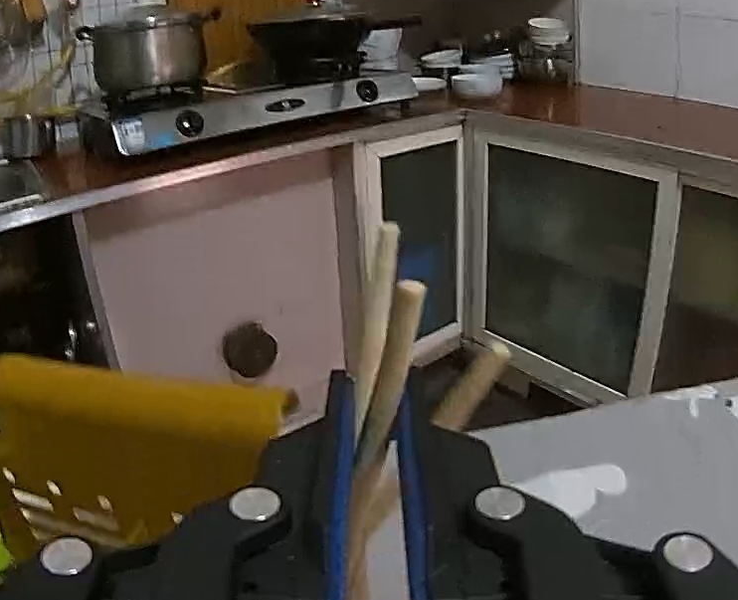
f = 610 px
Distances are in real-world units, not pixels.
d(pixel [357, 112], pixel [87, 549]) ... 132.5 centimetres
which farther pixel [185, 385] or pixel [689, 112] ... pixel [689, 112]
greater camera distance (pixel [357, 112], pixel [428, 497]) ... pixel [357, 112]
pixel [87, 549] depth value ... 7.1 centimetres
